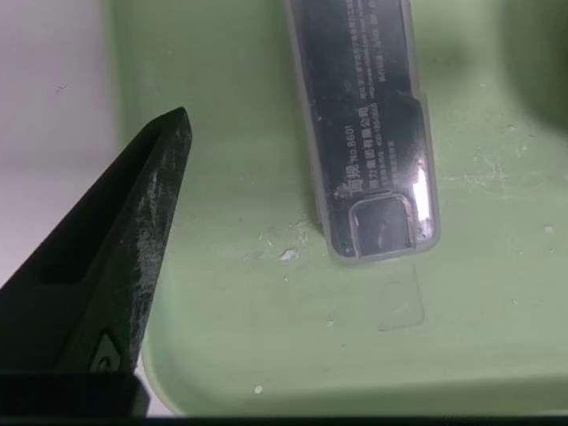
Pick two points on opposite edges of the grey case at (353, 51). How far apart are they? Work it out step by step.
Real size: about 3.3 cm
Endpoints: (295, 60), (412, 44)
Size in the image = sqrt((412 - 295)^2 + (60 - 44)^2) = 118 px
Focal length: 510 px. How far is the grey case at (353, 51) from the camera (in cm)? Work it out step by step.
Depth = focal length * real size / size in the image = 510 * 3.3 / 118 = 14.3 cm
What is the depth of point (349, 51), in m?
0.14
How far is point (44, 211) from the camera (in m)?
0.16
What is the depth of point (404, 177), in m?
0.15
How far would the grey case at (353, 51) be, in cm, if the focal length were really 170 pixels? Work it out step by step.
Depth = focal length * real size / size in the image = 170 * 3.3 / 118 = 4.8 cm
